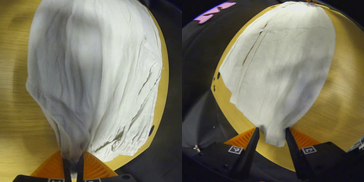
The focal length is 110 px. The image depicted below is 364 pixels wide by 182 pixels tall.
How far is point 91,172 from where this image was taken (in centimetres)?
7.1

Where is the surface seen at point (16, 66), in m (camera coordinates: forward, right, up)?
(0.078, -0.066, 0.029)

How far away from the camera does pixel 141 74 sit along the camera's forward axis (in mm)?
209

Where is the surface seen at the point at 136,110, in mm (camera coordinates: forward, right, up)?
(209, 99, -42)

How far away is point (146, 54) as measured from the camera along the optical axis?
21.7 centimetres

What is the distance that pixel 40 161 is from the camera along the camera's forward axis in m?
0.102

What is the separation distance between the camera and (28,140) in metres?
0.092

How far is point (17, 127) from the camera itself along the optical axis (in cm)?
8.4

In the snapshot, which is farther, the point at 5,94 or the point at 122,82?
the point at 122,82

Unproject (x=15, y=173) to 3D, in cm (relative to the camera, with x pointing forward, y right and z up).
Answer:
(7.6, -10.3, -13.3)

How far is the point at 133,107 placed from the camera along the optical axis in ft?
0.651

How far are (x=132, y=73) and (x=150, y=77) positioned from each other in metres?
0.091

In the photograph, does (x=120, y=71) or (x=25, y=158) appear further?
(x=120, y=71)

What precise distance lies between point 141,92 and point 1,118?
0.245 m

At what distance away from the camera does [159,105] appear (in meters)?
0.361

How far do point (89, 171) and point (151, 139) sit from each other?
1.739 ft

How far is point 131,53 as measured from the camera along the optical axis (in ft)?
0.564

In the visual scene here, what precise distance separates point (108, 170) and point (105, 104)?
0.322ft

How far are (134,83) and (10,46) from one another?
0.197 metres

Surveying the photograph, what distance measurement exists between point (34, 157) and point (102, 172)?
0.090 meters

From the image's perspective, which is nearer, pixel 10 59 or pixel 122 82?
pixel 10 59
